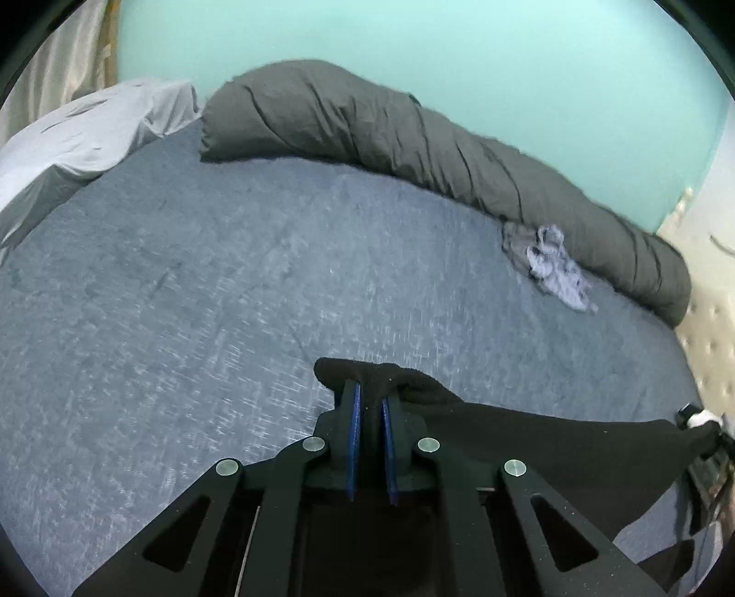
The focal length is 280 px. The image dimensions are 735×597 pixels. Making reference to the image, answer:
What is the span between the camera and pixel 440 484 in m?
0.065

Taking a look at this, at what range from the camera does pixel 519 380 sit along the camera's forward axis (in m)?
0.342

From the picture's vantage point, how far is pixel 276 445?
216 mm

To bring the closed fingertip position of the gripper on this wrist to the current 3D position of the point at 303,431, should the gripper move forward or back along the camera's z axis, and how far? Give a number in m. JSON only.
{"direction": "forward", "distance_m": 0.101}

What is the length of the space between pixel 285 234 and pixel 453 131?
522 millimetres

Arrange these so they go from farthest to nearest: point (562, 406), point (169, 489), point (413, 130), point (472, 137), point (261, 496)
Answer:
point (472, 137), point (413, 130), point (562, 406), point (169, 489), point (261, 496)

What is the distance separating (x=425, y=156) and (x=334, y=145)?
0.204 meters

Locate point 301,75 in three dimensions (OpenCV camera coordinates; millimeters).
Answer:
(-149, -529, 449)

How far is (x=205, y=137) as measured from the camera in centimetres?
44.6

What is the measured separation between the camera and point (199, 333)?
260 mm

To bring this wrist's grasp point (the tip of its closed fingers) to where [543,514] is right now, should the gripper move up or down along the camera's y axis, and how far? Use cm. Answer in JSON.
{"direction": "down", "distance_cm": 2.0}

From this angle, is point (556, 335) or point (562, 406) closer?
point (562, 406)

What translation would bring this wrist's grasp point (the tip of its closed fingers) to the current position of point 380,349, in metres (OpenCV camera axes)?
(0.013, 0.004, 0.183)

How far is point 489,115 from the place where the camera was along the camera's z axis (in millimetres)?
683

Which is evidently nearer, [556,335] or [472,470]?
[472,470]

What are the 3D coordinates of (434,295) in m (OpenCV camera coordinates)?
(0.094, -0.027, 0.394)

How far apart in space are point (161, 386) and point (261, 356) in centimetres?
11.0

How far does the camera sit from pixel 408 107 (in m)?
0.556

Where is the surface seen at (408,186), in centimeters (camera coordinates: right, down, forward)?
(9.1, -28.8, 58.9)

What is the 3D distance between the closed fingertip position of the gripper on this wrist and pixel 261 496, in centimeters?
7.4

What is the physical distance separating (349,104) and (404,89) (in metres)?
0.350

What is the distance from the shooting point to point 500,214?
611mm

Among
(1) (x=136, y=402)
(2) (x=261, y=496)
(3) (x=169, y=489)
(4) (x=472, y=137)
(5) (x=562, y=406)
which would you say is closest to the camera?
(2) (x=261, y=496)

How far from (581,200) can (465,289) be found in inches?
25.20

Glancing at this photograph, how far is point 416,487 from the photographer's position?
68 millimetres

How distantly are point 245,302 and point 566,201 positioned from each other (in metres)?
0.832

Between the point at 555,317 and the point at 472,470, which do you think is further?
the point at 555,317
